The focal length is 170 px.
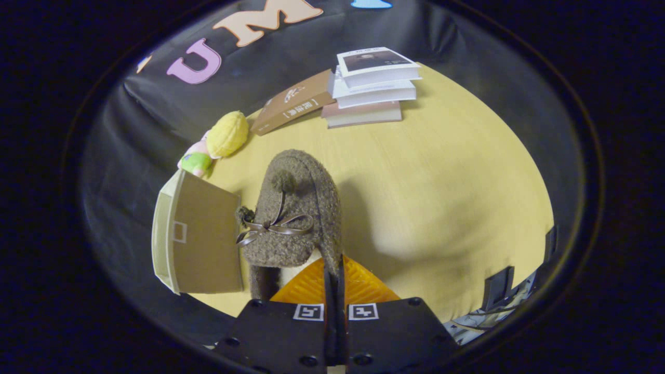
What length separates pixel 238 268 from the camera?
302 mm

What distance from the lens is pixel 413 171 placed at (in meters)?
0.26

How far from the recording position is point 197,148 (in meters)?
0.47

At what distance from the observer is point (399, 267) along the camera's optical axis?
8.65 inches

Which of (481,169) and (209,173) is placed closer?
(481,169)

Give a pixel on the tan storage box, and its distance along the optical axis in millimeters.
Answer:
[200, 238], 240 millimeters

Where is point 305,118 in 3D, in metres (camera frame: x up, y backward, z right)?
(0.227, -0.406, -0.083)

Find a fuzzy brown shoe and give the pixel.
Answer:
[296,208]

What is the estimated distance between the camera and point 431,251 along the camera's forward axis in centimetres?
21.1

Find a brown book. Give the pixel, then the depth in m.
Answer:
(293,107), 0.356 m

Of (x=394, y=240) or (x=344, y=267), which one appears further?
(x=394, y=240)

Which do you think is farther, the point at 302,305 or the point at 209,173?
the point at 209,173

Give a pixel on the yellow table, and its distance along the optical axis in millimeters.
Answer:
(442, 187), 236 millimeters

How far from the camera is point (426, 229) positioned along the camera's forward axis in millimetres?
226

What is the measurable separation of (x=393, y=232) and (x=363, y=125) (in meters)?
0.25

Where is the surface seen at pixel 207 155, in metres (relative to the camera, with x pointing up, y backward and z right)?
(0.162, -0.488, -0.481)

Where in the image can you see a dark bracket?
[499,285]

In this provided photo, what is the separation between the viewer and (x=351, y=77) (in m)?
0.27

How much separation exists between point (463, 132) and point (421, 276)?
30.9 centimetres

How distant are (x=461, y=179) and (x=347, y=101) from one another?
0.910 feet

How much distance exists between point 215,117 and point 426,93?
3.191ft

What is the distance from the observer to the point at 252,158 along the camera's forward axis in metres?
0.44
